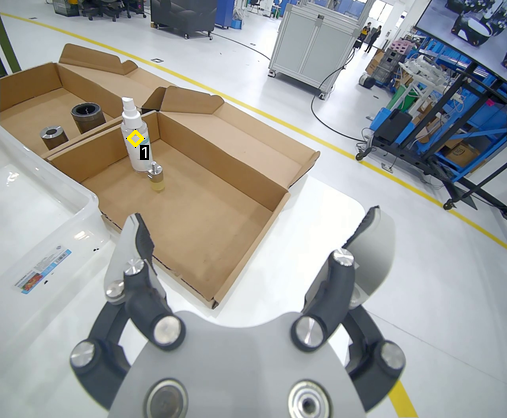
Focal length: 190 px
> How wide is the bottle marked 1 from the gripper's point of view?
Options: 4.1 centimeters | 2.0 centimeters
4.1 centimeters
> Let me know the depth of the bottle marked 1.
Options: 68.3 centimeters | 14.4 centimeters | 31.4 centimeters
31.4 centimeters
